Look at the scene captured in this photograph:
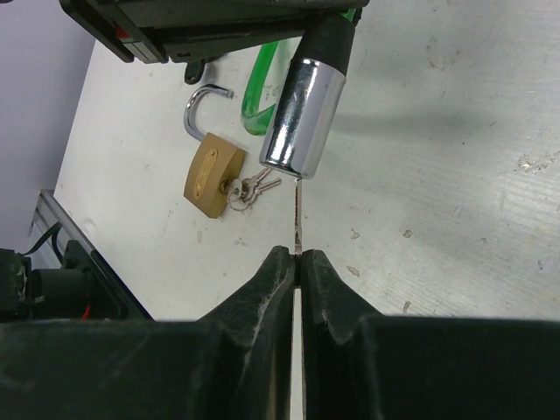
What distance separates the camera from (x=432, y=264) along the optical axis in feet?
0.699

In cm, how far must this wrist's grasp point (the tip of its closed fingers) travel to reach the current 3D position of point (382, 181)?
11.6

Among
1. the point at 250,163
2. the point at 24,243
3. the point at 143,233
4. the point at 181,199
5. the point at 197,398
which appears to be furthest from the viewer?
the point at 24,243

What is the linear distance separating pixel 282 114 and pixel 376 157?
0.416ft

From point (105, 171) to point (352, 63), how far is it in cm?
40.3

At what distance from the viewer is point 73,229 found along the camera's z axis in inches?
23.41

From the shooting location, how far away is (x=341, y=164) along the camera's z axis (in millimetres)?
267

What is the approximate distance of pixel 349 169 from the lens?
26.1cm

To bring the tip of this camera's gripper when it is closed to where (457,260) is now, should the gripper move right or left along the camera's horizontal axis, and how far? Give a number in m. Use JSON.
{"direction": "right", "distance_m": 0.091}

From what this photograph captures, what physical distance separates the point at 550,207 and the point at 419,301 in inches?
3.33

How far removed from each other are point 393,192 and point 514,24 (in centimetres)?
11.4

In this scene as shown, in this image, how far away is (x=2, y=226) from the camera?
688mm

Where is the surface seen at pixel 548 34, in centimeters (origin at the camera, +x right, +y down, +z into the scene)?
(13.9, -9.1, 18.6)

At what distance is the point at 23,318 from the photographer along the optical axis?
17.38 inches

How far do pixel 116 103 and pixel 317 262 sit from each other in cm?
51.4

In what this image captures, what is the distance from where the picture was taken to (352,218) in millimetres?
255

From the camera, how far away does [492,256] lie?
0.628 ft

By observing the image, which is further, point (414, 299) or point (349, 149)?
point (349, 149)

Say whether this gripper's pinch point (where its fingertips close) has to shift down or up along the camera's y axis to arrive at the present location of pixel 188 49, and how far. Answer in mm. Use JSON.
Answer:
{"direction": "up", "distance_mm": 82}

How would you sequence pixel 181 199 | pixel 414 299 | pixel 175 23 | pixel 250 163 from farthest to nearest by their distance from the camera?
pixel 181 199, pixel 250 163, pixel 414 299, pixel 175 23

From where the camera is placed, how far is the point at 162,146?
0.444m

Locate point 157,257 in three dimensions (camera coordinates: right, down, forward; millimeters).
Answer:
(-132, 52, 420)

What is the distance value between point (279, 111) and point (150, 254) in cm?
33.6

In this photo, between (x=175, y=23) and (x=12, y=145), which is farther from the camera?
(x=12, y=145)

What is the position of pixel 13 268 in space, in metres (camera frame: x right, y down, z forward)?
(-0.293, 0.064, 0.435)

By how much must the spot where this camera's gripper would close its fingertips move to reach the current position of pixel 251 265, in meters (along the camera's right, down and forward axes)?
(-0.030, 0.028, 0.168)

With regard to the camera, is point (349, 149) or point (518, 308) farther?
point (349, 149)
